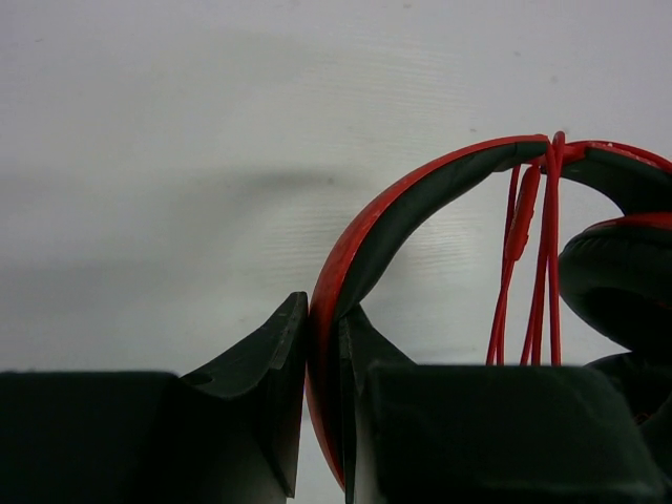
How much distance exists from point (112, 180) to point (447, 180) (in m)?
0.220

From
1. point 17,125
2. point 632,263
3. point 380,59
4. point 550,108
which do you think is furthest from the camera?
point 550,108

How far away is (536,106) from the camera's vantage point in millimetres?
353

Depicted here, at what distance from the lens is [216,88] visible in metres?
0.275

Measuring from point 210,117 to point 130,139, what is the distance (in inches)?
2.07

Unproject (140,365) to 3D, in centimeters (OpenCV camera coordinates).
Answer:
(-13.2, 7.2, 27.0)

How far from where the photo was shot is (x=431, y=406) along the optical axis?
0.032 m

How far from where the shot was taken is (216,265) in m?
0.281

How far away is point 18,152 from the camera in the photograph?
0.799 ft

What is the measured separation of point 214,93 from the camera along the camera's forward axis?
275 mm

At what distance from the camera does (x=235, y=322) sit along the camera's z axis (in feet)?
0.941

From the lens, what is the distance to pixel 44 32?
0.803 feet

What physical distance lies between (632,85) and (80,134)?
46.7 centimetres

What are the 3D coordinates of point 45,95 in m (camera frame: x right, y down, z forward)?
(-0.178, -0.099, 0.246)

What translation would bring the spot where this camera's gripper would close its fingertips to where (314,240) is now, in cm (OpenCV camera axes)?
(-1.2, -2.8, 15.1)

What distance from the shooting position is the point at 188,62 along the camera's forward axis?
0.883ft

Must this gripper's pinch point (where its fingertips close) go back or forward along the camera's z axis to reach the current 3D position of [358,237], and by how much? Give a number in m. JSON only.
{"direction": "back", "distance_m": 0.023}

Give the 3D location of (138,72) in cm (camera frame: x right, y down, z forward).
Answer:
(-12.9, -11.9, 26.1)

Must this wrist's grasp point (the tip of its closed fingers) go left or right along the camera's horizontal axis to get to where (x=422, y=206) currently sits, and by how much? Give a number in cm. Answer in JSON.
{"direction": "right", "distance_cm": 3.3}

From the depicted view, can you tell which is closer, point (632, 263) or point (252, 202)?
point (632, 263)

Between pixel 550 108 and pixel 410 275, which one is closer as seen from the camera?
pixel 410 275

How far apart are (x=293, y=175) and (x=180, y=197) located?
0.258 feet

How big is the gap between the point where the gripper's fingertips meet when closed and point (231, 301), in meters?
0.153

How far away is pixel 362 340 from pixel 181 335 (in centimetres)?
21.3

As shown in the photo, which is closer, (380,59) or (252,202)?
(252,202)

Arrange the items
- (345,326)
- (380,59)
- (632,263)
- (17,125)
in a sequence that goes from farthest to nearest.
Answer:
(380,59)
(17,125)
(632,263)
(345,326)

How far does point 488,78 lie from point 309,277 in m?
0.222
